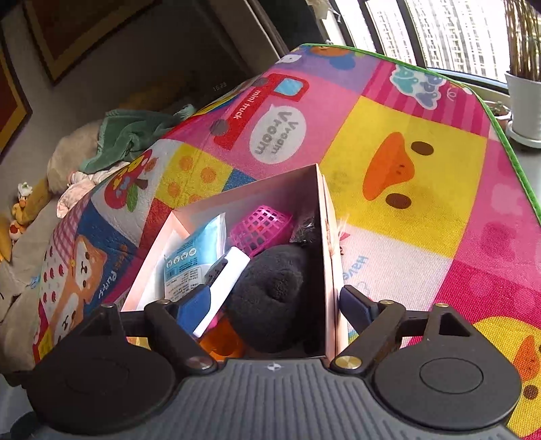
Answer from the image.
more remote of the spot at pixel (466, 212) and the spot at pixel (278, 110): spot at pixel (278, 110)
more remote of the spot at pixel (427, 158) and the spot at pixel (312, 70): spot at pixel (312, 70)
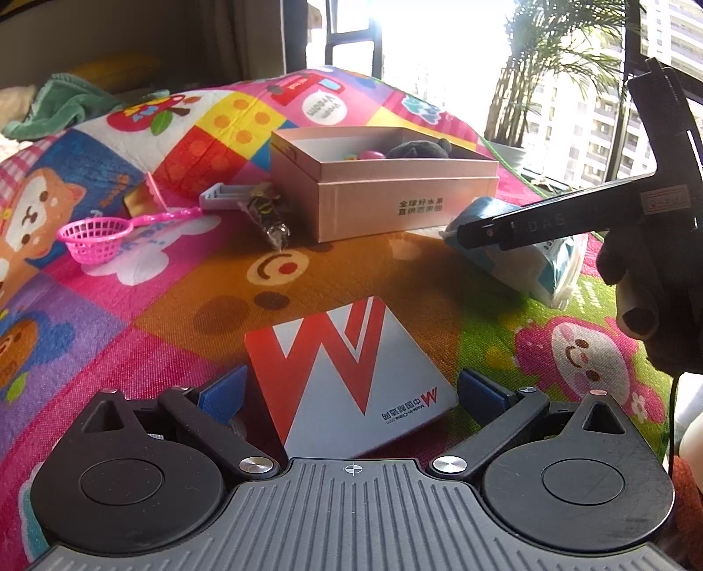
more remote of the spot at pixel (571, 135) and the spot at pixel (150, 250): spot at pixel (571, 135)
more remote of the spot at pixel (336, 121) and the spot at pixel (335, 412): spot at pixel (336, 121)
